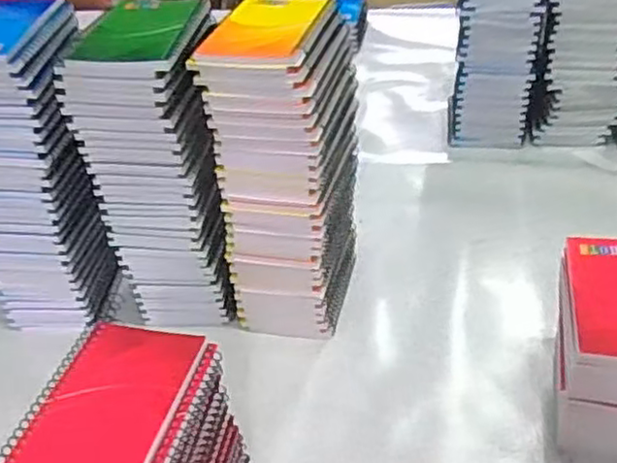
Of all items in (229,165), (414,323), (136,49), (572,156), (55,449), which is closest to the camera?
(55,449)

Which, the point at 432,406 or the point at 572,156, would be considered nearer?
the point at 432,406

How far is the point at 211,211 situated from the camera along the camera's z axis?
0.60 metres

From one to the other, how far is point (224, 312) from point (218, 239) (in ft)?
0.27

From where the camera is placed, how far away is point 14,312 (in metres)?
0.67

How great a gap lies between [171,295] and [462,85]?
0.44m

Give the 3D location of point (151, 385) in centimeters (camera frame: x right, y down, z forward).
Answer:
(-9.6, 9.5, 41.3)

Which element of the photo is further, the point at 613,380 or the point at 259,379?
the point at 259,379

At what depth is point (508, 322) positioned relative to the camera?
25.47 inches

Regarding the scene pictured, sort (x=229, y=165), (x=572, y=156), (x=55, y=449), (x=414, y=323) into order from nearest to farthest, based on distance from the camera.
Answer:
(x=55, y=449) → (x=229, y=165) → (x=414, y=323) → (x=572, y=156)

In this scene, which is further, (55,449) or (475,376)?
(475,376)

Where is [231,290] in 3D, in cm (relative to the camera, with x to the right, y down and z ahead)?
(-7.3, 5.6, 64.0)

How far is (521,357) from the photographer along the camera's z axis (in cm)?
61.1

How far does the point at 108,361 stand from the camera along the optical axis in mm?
430

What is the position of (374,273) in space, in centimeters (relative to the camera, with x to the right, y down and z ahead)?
(6.9, 4.4, 70.1)

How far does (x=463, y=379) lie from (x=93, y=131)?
37.7cm

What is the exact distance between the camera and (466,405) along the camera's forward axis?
22.69 inches

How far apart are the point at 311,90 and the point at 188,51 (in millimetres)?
99

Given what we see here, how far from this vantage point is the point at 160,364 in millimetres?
425

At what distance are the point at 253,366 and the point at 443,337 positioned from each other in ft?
0.60

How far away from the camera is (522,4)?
2.522ft

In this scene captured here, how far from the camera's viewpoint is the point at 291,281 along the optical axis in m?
0.61

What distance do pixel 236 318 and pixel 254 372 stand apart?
0.07 meters
